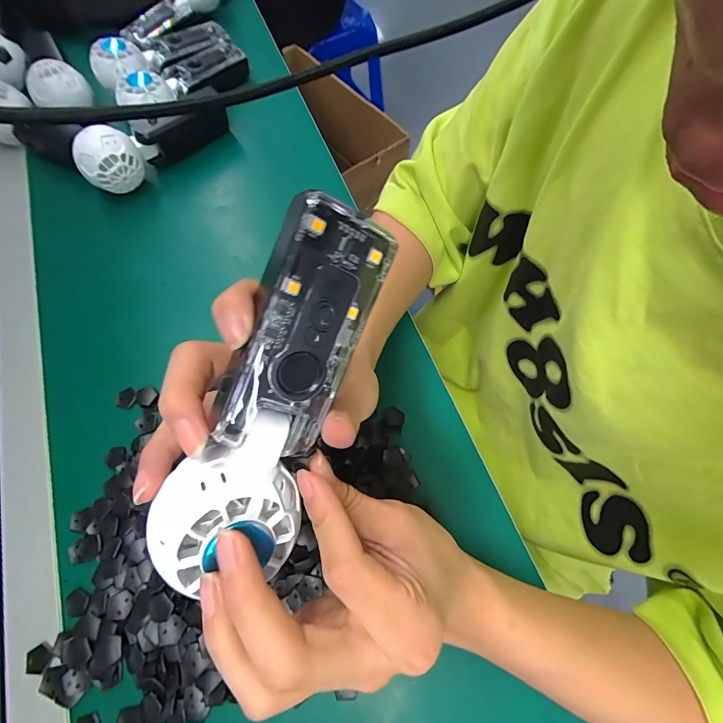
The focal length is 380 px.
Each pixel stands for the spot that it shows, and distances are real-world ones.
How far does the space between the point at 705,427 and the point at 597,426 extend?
6.2 cm

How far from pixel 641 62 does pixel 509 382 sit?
10.20 inches

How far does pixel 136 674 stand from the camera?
0.876 feet

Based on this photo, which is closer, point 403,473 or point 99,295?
point 403,473

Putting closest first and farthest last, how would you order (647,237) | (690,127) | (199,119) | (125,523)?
(690,127), (647,237), (125,523), (199,119)

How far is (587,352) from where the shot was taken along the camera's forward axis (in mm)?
241

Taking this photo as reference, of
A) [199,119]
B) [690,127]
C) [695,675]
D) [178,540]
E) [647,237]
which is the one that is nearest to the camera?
[690,127]

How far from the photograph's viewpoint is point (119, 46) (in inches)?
18.04

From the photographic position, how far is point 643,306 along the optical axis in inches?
8.21

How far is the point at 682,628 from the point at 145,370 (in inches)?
22.69

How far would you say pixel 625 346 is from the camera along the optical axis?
221mm

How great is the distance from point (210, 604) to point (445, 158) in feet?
1.134

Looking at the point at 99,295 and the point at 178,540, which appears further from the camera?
the point at 99,295

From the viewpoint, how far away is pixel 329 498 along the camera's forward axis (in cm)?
16.2

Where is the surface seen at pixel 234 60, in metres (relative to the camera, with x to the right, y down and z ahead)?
(-0.165, -0.391, 0.493)

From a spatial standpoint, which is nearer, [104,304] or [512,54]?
[512,54]

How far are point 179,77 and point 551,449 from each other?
58.9cm

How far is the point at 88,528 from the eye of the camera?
304 mm

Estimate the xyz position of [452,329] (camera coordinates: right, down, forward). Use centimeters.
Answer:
(11.6, -4.1, 48.6)

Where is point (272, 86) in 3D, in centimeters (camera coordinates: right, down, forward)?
(-4.1, -12.9, 17.8)

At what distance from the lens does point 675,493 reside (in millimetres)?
243

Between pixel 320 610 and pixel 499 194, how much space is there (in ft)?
0.999

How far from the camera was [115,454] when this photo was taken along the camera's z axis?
327mm
